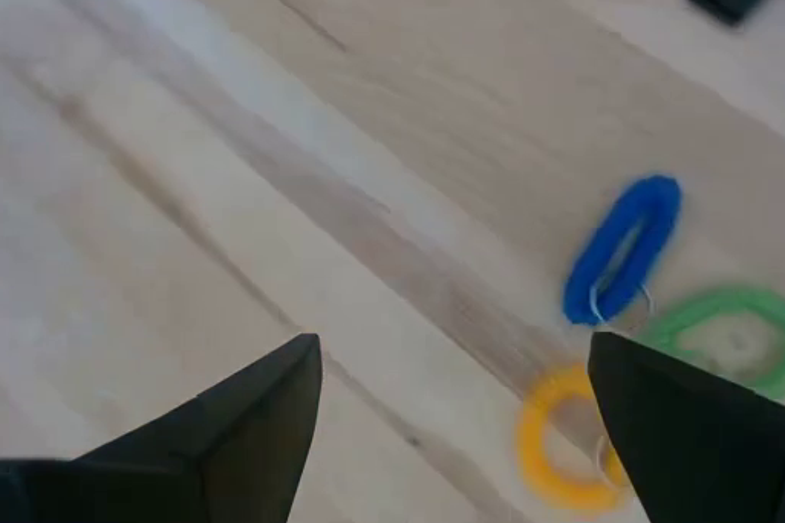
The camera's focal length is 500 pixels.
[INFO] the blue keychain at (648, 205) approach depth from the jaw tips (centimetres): 8.9
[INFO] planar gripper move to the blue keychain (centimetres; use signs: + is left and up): -8.2, 1.2
